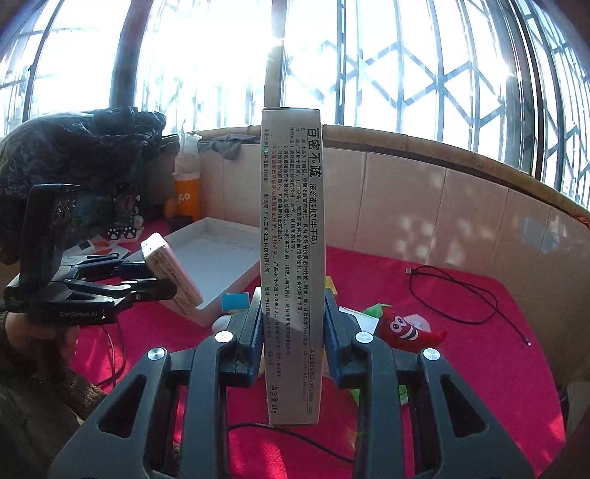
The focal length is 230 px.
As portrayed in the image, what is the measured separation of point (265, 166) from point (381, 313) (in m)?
0.225

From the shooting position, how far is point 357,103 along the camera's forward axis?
61.6cm

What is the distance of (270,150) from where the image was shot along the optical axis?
90mm

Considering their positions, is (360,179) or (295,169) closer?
(295,169)

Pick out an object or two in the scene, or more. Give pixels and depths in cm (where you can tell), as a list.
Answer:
- tray (236, 276)
- red chili toy (409, 330): 23.1 cm
- black cable (457, 282)
- tall grey sealant box (293, 258): 9.2 cm

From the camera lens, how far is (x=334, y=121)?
2.071 ft

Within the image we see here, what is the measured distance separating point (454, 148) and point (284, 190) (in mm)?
572

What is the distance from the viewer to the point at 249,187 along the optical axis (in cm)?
61.6

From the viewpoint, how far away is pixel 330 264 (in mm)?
509

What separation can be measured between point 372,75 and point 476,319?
29.90 inches

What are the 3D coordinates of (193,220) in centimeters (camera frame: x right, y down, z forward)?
(-30.1, -6.0, 64.7)

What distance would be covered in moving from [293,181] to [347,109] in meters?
0.664

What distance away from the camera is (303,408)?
0.091m

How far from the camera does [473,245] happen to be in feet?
1.467

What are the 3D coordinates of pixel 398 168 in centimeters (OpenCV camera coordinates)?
(24.6, -16.6, 46.5)

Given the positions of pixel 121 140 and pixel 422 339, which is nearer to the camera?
pixel 422 339

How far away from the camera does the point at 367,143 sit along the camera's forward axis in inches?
19.80

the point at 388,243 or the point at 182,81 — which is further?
the point at 182,81
